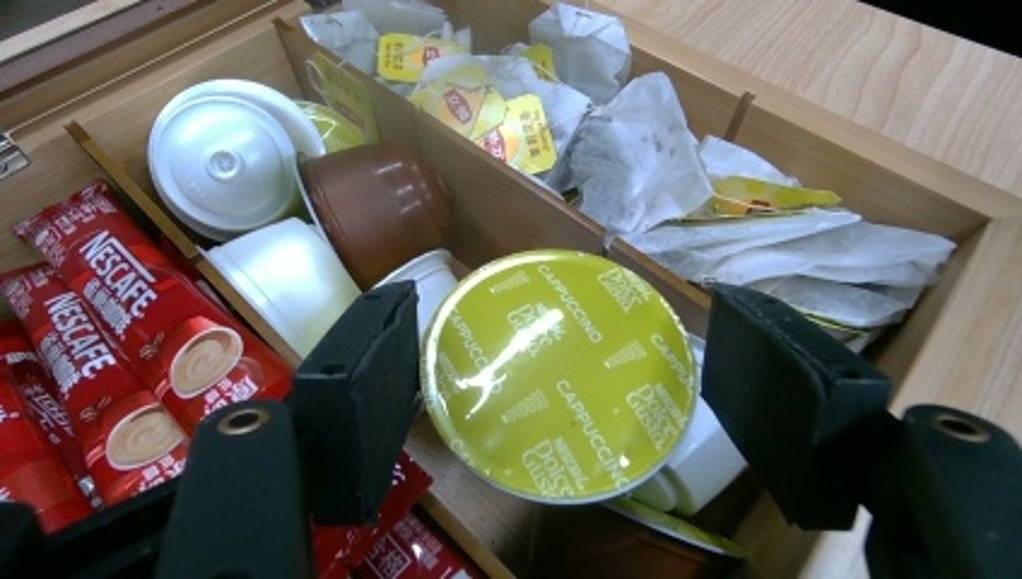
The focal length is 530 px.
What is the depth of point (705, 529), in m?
0.126
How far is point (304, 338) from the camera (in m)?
0.137
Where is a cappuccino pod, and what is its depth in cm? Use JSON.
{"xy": [560, 372], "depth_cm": 8.9}
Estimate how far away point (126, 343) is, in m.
0.113
